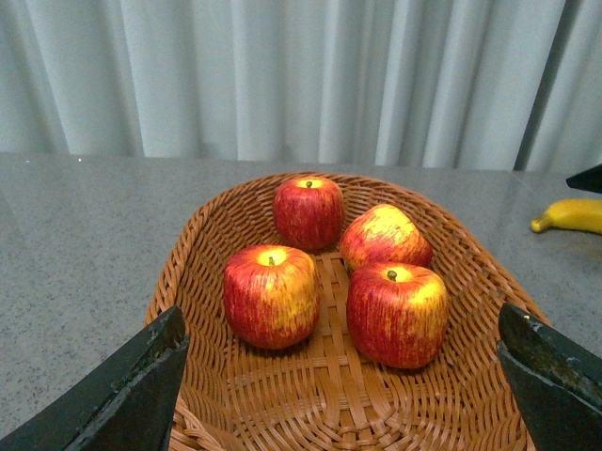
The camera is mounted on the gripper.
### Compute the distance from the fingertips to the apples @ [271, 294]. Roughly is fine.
0.14 m.

